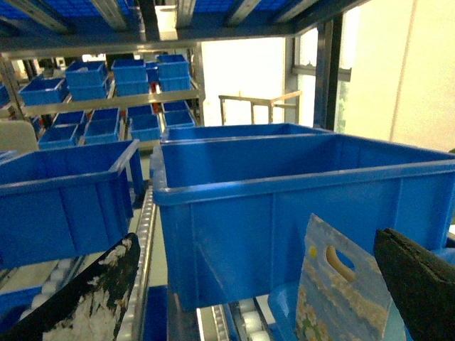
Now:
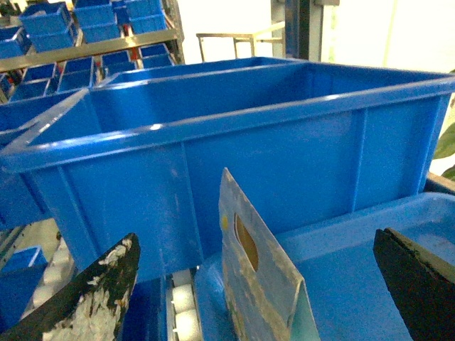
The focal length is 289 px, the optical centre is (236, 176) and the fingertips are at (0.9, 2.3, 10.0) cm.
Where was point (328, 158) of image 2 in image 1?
[371, 215]
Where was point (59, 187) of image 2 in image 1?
[185, 219]
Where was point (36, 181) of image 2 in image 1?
[171, 214]
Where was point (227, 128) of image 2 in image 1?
[305, 186]
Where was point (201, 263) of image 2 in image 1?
[270, 291]
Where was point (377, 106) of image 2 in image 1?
[410, 176]
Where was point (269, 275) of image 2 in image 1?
[367, 281]
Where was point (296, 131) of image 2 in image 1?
[351, 191]
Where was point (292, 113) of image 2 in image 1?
[349, 178]
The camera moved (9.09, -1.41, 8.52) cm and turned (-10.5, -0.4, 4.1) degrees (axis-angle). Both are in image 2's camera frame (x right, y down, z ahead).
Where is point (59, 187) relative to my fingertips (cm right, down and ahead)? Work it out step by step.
In image 1: (185, 219)
Lens distortion: small
With the camera's turn undone = (185, 219) rotated by (10.5, 0.4, -4.1) degrees = (189, 169)
Disparity in x = 189 − 59 = 130 px
Pixels from centre = 189 − 236 = -47 px
Depth = (focal length × move right − pixels from centre × move ahead) / disparity = (289 × 9.09 − (-47) × 8.52) / 130 = (2627.01 − (-400.44)) / 130 = 3027.45 / 130 = 23.3 cm
Right of the camera ≈ -14.5 cm
Down from the camera ≈ 0.9 cm
From the fingertips = (right, down, depth) − fingertips = (-14.5, 0.9, 23.3) − (0.9, 2.3, 10.0) = (-15.4, -1.4, 13.3) cm
Would closing now pinch that exact spot? no
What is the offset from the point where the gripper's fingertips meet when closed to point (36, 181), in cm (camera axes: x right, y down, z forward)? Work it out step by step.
In image 1: (171, 214)
Lens distortion: small
With the camera's turn undone = (171, 214) rotated by (10.5, 0.4, -4.1) degrees = (175, 165)
Disparity in x = 175 − 36 = 139 px
Pixels from centre = 175 − 236 = -61 px
Depth = (focal length × move right − pixels from centre × move ahead) / disparity = (289 × 9.09 − (-61) × 8.52) / 139 = (2627.01 − (-519.72)) / 139 = 3146.73 / 139 = 22.6 cm
Right of the camera ≈ -15.8 cm
Down from the camera ≈ 0.4 cm
From the fingertips = (right, down, depth) − fingertips = (-15.8, 0.4, 22.6) − (0.9, 2.3, 10.0) = (-16.7, -1.9, 12.6) cm
Would closing now pinch that exact spot? no
